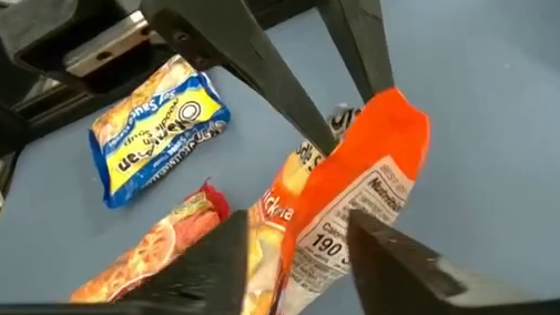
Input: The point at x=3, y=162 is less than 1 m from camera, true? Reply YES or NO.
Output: YES
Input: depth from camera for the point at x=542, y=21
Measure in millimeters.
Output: 251 mm
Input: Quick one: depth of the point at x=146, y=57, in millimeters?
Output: 161 mm
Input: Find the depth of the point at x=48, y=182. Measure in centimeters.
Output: 37.7 cm
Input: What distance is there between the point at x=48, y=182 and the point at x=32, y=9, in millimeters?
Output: 324 mm
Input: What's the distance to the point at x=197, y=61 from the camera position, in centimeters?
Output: 15.1 cm
